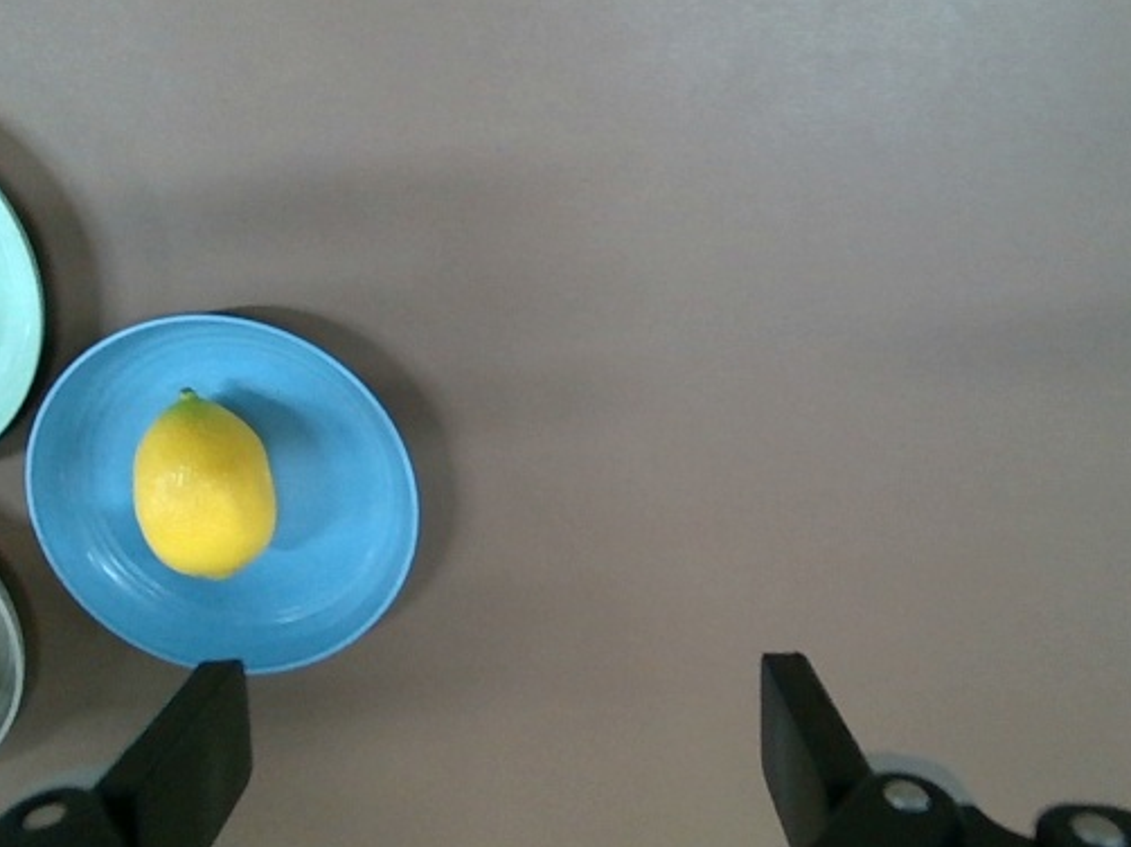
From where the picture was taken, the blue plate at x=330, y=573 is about 46.2 centimeters away.
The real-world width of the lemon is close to 7.8 centimeters.
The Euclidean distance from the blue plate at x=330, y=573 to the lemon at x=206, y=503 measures 9.2 centimeters.
